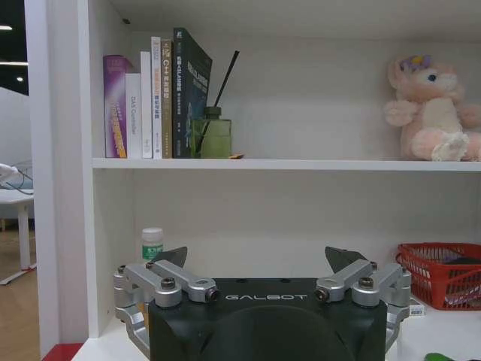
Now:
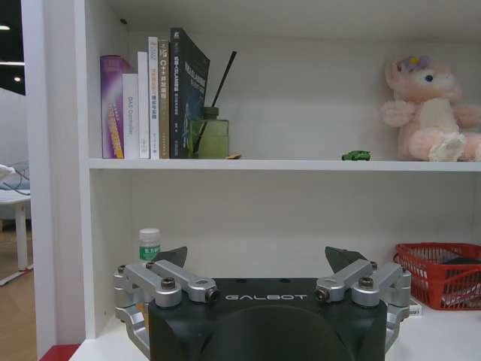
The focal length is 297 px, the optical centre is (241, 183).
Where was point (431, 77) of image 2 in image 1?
[433, 77]
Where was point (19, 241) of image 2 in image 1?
[21, 241]
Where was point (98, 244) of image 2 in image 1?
[101, 243]
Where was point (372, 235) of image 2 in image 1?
[374, 235]
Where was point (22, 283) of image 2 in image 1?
[24, 283]
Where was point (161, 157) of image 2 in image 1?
[163, 157]
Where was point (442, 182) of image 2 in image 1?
[445, 182]
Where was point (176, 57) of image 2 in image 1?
[178, 57]
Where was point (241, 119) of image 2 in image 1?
[243, 118]
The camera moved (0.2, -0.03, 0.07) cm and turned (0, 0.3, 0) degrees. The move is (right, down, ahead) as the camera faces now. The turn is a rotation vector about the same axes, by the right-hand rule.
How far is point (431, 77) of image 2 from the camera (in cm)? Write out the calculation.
In image 1: (433, 77)
Lens distortion: small
With the camera's turn undone = (433, 77) rotated by (0, -0.3, 0) degrees = (431, 77)
Shift in x = 431 - 431 = 0 px, too small to triangulate
Depth: about 70.4 cm
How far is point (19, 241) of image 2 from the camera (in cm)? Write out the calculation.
In image 1: (21, 241)
Lens distortion: small
With the camera's turn undone = (21, 241) rotated by (0, -0.3, 0) degrees = (19, 241)
Shift in x = 19 - 19 = 0 px, too small to triangulate
Depth: about 271.5 cm
